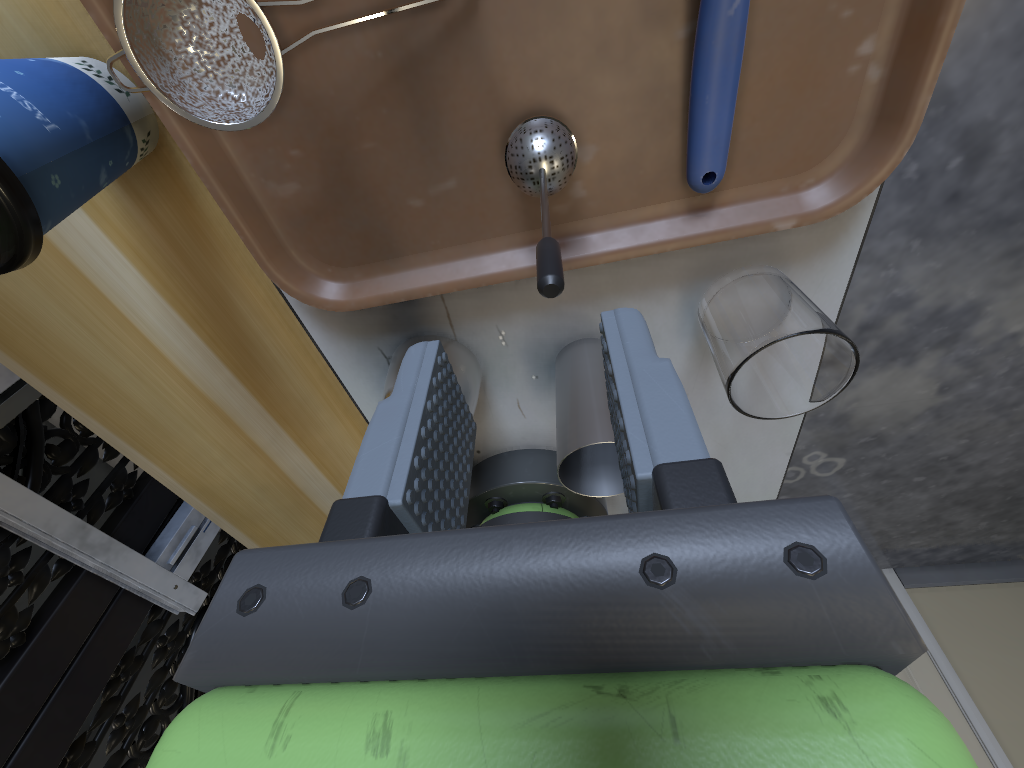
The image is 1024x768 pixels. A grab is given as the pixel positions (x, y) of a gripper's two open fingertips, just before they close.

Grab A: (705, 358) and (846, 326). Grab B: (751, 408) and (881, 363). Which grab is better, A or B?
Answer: A

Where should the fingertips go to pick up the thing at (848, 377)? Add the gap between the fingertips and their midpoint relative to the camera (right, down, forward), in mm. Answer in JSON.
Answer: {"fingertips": [[712, 380], [843, 316]], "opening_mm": 90, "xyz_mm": [185, -24, 314]}

